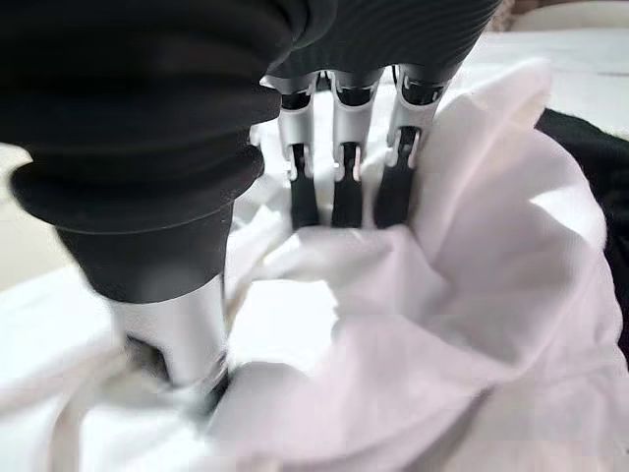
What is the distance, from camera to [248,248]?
141 millimetres

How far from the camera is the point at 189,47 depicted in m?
0.042

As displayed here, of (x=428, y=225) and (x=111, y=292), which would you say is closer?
(x=111, y=292)

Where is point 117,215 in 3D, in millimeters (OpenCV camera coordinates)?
(-31, -5, 52)

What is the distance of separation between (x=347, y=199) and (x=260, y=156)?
67mm

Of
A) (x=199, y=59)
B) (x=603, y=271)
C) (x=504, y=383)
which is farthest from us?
(x=603, y=271)

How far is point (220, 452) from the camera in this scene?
86mm

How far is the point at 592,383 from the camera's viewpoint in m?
0.090

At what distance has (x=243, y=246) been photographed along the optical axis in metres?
0.144

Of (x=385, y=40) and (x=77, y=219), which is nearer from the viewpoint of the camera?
(x=77, y=219)

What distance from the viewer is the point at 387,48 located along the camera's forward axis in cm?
7.9

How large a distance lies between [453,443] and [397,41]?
107 millimetres

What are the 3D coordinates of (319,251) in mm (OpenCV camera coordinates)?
(7, 1, 122)

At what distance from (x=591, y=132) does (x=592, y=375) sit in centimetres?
18.8

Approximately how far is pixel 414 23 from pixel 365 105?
0.039 m

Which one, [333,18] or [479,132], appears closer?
[333,18]

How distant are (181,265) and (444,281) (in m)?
0.089

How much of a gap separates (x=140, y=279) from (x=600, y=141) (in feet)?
0.808

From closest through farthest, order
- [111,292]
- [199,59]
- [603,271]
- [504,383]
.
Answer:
[199,59] → [111,292] → [504,383] → [603,271]

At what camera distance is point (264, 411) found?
0.285 feet

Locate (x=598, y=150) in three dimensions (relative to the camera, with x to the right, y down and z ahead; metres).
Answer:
(0.167, -0.054, 0.176)

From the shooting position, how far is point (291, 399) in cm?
8.7

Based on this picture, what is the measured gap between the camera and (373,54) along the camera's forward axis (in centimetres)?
8.1
